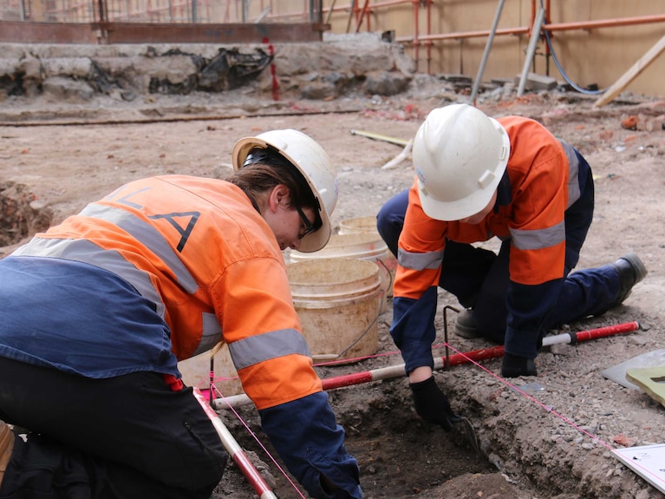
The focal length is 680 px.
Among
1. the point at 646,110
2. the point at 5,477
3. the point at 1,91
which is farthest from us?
the point at 1,91

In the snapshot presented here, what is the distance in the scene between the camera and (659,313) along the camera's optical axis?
3499 mm

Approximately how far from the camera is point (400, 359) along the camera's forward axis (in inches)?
132

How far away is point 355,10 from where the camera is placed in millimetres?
18452

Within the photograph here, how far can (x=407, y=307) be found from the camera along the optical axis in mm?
2859

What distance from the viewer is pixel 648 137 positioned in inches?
283

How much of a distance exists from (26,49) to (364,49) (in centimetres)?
623

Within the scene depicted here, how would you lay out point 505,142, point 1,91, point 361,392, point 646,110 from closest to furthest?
point 505,142 → point 361,392 → point 646,110 → point 1,91

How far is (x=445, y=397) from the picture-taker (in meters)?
2.83

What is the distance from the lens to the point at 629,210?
18.2ft

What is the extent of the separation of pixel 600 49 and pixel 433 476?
941cm

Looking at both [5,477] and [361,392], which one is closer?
[5,477]

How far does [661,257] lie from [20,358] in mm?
4039

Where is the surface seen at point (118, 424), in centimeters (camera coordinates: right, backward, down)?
(-52, -167, 43)

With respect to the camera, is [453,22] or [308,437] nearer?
[308,437]

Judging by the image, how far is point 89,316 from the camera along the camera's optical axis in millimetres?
1612

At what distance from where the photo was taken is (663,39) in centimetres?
809

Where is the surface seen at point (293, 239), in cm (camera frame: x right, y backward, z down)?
(-12, -211, -3)

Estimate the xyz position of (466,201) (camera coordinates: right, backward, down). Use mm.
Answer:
(506, -2597, -181)

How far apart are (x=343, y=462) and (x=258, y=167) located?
876mm

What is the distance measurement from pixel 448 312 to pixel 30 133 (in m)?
7.49

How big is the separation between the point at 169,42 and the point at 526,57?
6319mm

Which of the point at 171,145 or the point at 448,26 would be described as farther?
the point at 448,26
